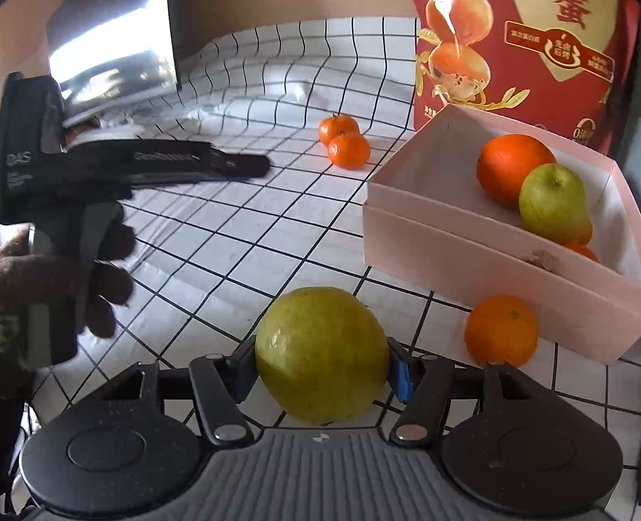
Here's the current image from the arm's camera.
Hey, which is nearer the camera, pixel column 234, row 195 or pixel column 299, row 50?
(A) pixel column 299, row 50 (B) pixel column 234, row 195

(B) pixel column 234, row 195

Which is more close to camera, pixel column 269, row 325 or pixel column 222, row 314?
(A) pixel column 222, row 314 (B) pixel column 269, row 325

(B) pixel column 269, row 325

Give me the range from the camera to pixel column 116, row 332.
(A) 2 centimetres (B) 9 centimetres (C) 4 centimetres (D) 20 centimetres

(D) 20 centimetres

